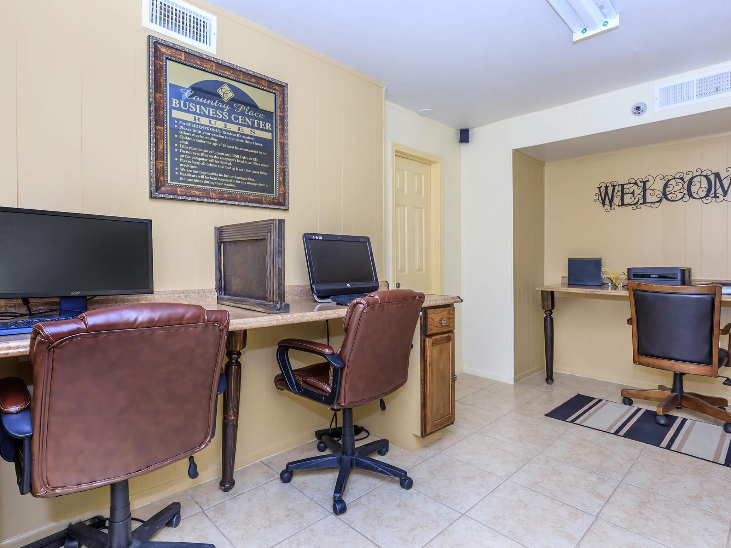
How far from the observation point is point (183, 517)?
5.94 feet

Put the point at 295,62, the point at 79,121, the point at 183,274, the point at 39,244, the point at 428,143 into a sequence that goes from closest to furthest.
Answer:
1. the point at 39,244
2. the point at 79,121
3. the point at 183,274
4. the point at 295,62
5. the point at 428,143

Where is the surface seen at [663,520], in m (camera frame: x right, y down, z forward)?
(1.36, 1.12, 1.89)

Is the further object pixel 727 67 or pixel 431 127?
pixel 431 127

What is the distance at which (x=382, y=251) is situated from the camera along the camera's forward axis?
3.17 meters

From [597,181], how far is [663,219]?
67 centimetres

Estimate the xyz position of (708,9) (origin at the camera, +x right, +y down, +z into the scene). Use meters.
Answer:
(1.89, -1.46, 2.31)

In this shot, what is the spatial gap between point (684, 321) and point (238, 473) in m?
3.11

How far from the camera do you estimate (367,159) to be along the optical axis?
3.05 metres

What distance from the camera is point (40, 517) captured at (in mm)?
1611

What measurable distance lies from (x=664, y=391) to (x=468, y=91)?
283cm

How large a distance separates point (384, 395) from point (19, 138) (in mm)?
1944

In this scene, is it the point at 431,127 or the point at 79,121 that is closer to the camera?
the point at 79,121

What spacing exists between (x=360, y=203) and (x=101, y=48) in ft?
5.74

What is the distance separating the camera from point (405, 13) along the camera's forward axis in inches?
88.8

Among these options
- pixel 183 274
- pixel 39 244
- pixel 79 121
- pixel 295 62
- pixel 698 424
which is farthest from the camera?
pixel 698 424

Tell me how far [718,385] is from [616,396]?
0.78 meters

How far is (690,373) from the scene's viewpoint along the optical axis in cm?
291

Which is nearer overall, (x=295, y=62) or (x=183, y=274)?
(x=183, y=274)

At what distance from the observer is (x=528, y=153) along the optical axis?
4086 mm

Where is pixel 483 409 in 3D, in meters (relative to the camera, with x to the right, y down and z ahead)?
(0.95, 1.09, 3.27)

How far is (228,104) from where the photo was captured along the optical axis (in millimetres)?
2198

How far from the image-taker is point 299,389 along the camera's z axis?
1979 millimetres
